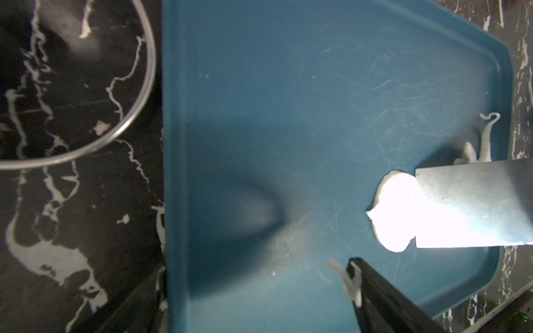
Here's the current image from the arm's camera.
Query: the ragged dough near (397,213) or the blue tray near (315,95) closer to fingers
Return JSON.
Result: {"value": "blue tray"}
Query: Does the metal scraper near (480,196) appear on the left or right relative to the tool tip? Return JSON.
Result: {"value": "right"}
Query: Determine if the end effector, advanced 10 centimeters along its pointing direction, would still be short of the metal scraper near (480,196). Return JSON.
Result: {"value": false}
